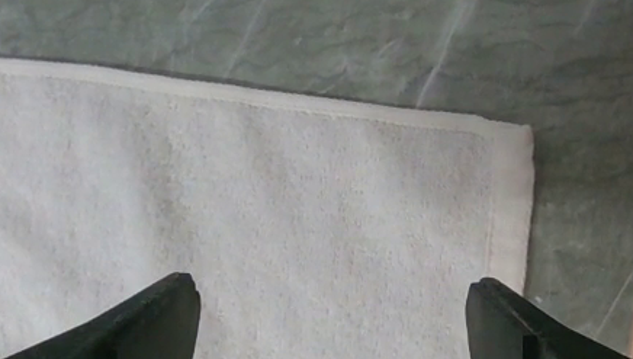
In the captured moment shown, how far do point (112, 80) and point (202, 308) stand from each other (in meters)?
0.10

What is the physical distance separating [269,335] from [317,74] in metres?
0.10

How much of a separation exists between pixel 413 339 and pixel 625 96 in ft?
0.38

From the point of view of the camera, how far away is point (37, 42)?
11.16 inches

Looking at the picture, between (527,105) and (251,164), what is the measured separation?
0.11m

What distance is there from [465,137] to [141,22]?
14.2 cm

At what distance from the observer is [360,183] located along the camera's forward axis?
9.54 inches

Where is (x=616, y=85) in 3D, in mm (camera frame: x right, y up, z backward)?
(106, 33, -218)

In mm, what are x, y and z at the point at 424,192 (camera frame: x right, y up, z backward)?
(41, -5, -235)

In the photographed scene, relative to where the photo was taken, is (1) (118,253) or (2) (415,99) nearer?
(2) (415,99)

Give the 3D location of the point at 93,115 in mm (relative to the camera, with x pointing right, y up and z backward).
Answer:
(-94, 27, -275)

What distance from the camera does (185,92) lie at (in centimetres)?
26.3

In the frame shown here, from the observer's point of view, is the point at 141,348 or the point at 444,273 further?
the point at 444,273

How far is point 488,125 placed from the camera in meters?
0.23

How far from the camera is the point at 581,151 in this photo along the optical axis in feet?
0.72

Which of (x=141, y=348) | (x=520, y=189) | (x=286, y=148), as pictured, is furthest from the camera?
(x=286, y=148)

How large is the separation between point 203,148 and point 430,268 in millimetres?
103

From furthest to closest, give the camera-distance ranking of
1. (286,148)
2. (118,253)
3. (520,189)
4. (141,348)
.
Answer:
(118,253)
(286,148)
(520,189)
(141,348)

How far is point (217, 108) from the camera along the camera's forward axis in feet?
0.85

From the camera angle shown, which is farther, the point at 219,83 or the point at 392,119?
the point at 219,83

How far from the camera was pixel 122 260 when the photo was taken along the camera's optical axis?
27.0 centimetres

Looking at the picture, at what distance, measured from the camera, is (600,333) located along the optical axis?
0.713 ft

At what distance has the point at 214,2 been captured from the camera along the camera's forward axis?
261mm
